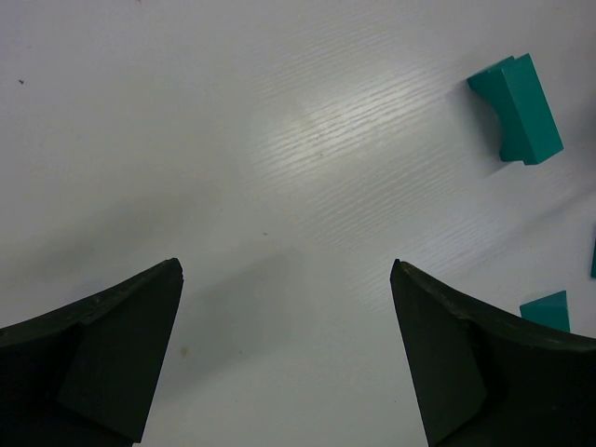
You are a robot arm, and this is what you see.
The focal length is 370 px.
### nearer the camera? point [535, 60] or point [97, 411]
point [97, 411]

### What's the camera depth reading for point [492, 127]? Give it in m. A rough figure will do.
0.30 m

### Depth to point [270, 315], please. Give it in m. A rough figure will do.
0.28 m

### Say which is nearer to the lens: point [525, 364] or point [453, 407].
point [525, 364]

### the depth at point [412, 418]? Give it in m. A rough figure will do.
0.31 m

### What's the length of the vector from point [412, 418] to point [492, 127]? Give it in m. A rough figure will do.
0.25 m

